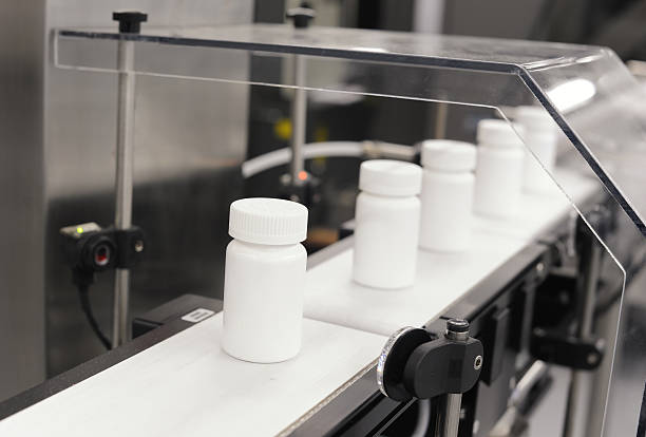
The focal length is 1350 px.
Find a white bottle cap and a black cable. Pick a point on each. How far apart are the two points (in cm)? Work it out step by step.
White bottle cap: at (268, 221), depth ≈ 77.9 cm
Black cable: at (86, 304), depth ≈ 99.4 cm
Offset in the image plane ≈ 15.5 cm
Depth offset = 99.4 - 77.9 = 21.5 cm
Straight-line distance = √(offset in the image plane² + depth offset²) = √(15.5² + 21.5²) = 26.5 cm
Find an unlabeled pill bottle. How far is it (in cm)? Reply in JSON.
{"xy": [264, 280], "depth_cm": 78.8}
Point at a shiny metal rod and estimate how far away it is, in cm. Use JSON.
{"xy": [125, 184], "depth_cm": 96.9}
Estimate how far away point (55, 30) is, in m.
0.963
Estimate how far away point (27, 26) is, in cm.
95.7
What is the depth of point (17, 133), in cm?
97.1
